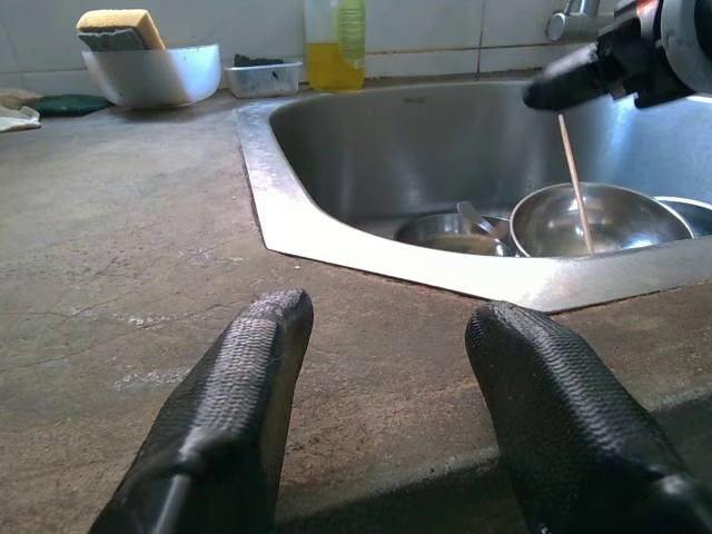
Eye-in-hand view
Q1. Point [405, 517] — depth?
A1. 91 mm

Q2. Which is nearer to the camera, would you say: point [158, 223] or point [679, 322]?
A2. point [679, 322]

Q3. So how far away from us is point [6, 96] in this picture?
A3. 467 mm

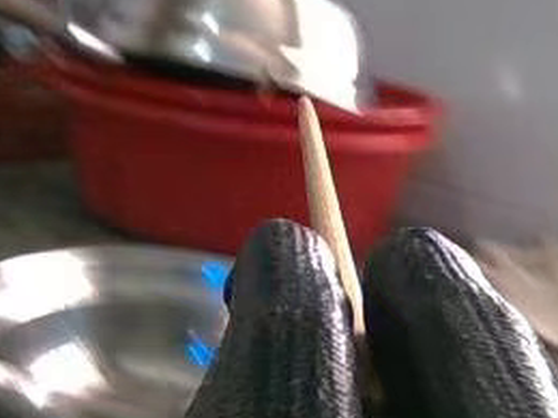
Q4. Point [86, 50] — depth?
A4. 483 mm

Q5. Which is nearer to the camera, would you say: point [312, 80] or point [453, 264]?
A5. point [453, 264]

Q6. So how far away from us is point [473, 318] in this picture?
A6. 75 mm

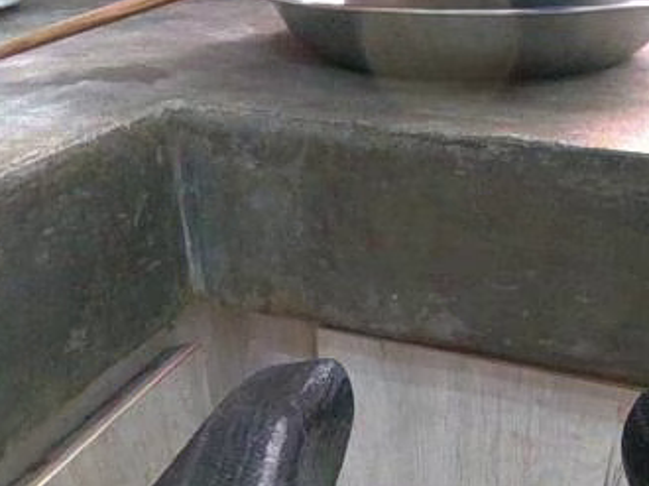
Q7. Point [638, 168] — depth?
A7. 217 mm

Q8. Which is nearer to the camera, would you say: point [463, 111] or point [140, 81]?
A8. point [463, 111]

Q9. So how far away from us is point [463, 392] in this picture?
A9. 300 mm

